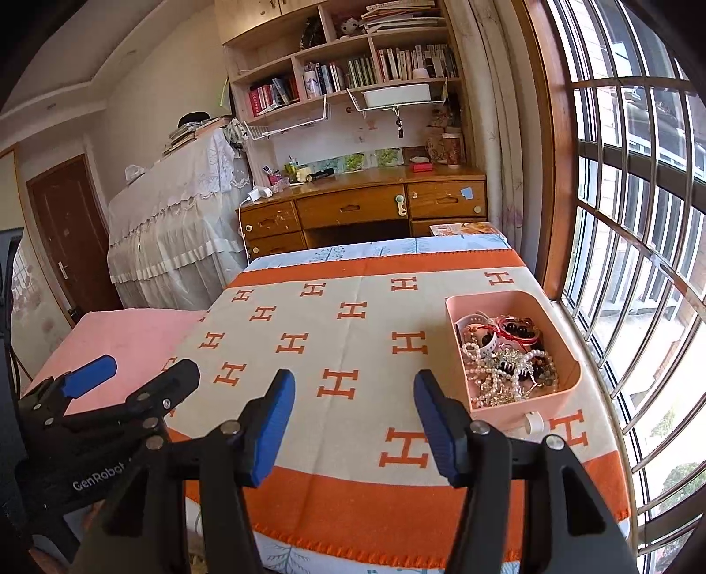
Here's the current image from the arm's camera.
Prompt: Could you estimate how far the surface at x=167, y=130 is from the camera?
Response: Approximately 124.1 centimeters.

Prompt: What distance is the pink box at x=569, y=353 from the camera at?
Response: Approximately 21.5 centimeters.

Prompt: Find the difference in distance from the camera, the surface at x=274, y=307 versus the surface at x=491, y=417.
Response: Approximately 29.2 centimeters.

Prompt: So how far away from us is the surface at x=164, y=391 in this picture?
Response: Approximately 10.2 centimeters.

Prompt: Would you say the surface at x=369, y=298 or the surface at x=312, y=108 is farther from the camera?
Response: The surface at x=312, y=108.

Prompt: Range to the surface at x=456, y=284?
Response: Approximately 44.0 centimeters.

